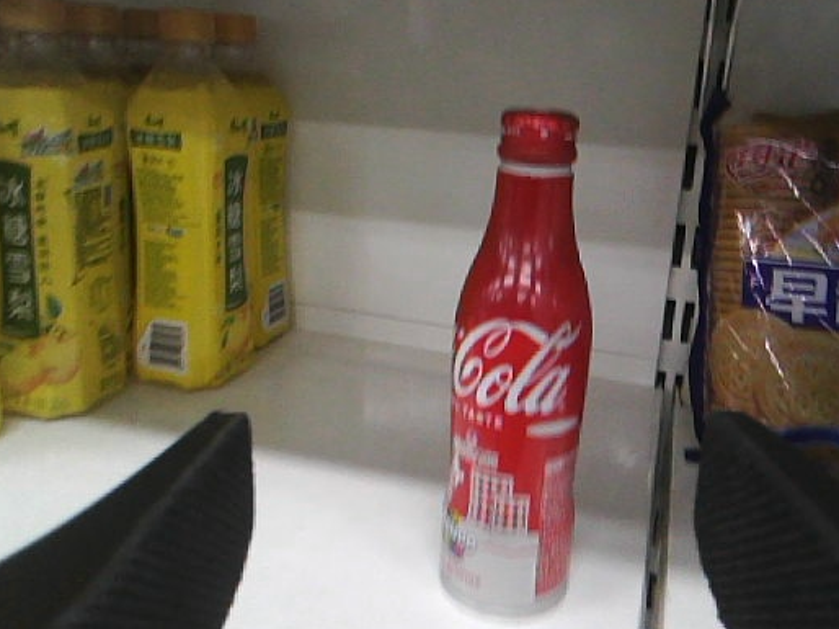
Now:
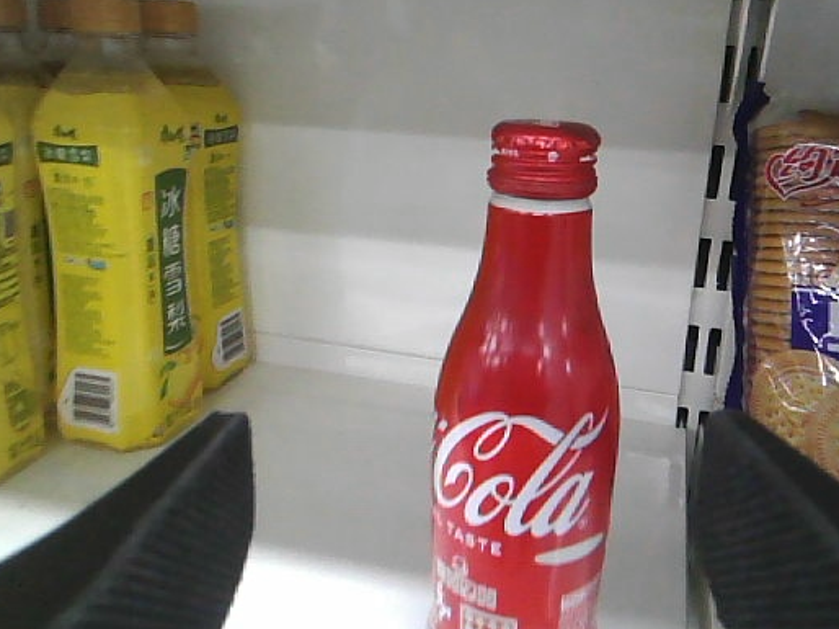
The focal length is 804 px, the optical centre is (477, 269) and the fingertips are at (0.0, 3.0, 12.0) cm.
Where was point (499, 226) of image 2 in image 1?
[505, 187]
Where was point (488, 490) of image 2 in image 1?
[493, 379]
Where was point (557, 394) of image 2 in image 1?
[545, 307]
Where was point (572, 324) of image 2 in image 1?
[556, 259]
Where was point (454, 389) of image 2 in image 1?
[470, 306]
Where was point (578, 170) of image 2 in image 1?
[563, 146]
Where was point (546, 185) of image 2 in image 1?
[539, 156]
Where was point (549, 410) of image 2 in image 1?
[538, 318]
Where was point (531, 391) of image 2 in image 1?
[526, 304]
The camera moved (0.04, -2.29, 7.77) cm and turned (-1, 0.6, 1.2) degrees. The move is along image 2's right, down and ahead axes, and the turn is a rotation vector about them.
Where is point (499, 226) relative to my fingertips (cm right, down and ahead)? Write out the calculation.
In image 1: (505, 187)
Lens distortion: small
Without the rotation = (505, 187) rotated by (1, -0.6, -1.2) degrees = (495, 172)
Disparity in y = 172 - 226 = -54 px
Pixels from centre = 172 - 269 = -97 px
Depth = (focal length · move down - pixels from centre · move ahead) / disparity = (804 · (-2.29) - (-97) · 7.77) / (-54) = (-1841.16 - (-753.69)) / (-54) = -1087.47 / (-54) = 20.1 cm
Right of the camera = (x - centre x) · depth / focal length = (499 - 477) · 20.1 / 804 = 0.6 cm
Down from the camera = (y - centre y) · depth / focal length = (226 - 269) · 20.1 / 804 = -1.1 cm
From the fingertips = (right, down, depth) - fingertips = (0.6, -1.1, 20.1) - (0.0, 3.0, 12.0) = (0.6, -4.1, 8.1) cm
Would closing now pinch that exact spot? no
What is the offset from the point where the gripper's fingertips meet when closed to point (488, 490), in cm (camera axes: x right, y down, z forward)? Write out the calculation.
In image 1: (493, 379)
Lens distortion: small
Without the rotation = (493, 379) rotated by (1, -0.6, -1.2) degrees = (487, 364)
Disparity in y = 364 - 490 = -126 px
Pixels from centre = 364 - 269 = 95 px
Depth = (focal length · move down - pixels from centre · move ahead) / disparity = (804 · (-2.29) - 95 · 7.77) / (-126) = (-1841.16 - 738.15) / (-126) = -2579.31 / (-126) = 20.5 cm
Right of the camera = (x - centre x) · depth / focal length = (488 - 477) · 20.5 / 804 = 0.3 cm
Down from the camera = (y - centre y) · depth / focal length = (490 - 269) · 20.5 / 804 = 5.6 cm
From the fingertips = (right, down, depth) - fingertips = (0.3, 5.6, 20.5) - (0.0, 3.0, 12.0) = (0.3, 2.6, 8.5) cm
Would closing now pinch that exact spot? no
